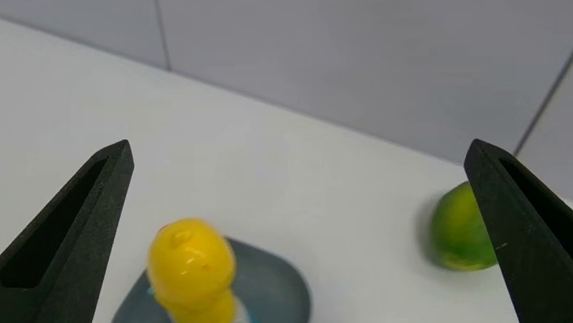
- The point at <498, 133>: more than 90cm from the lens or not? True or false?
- False.
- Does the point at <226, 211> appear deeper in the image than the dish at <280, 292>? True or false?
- True.
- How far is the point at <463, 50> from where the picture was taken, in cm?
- Depth: 37.9cm.
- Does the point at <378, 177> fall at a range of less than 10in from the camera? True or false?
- False.
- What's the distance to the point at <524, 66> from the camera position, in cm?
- The point at <524, 66> sits about 36.7cm away.
